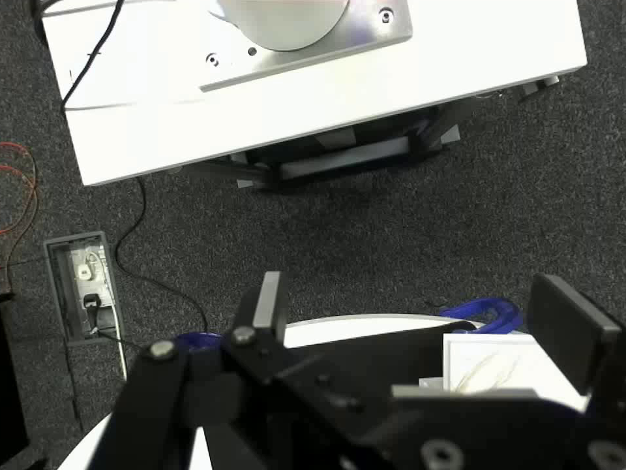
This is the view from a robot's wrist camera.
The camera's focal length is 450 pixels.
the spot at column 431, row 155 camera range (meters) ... 1.2
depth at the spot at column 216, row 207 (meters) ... 1.3
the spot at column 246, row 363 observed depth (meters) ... 0.1
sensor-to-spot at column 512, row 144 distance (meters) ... 1.2
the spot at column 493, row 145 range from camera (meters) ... 1.2
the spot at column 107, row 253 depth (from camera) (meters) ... 1.4
